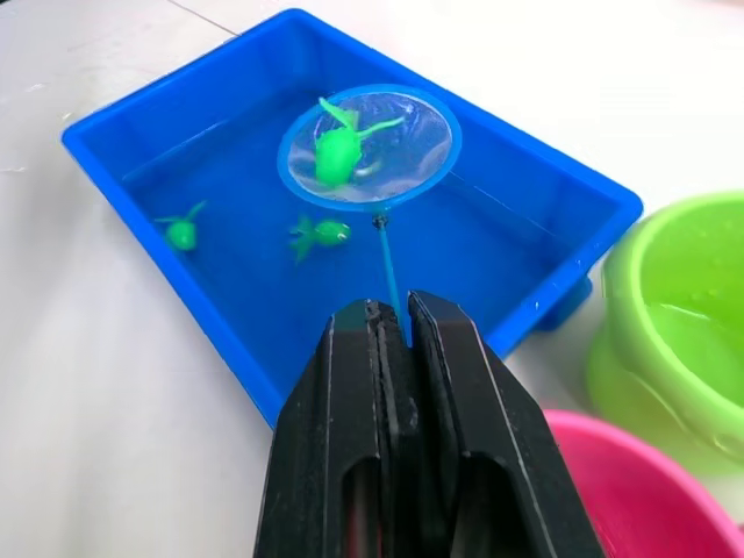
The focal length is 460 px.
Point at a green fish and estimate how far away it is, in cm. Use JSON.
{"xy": [329, 233], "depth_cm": 27.6}
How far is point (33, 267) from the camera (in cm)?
31.6
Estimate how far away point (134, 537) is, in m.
0.22
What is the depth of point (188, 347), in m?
0.26
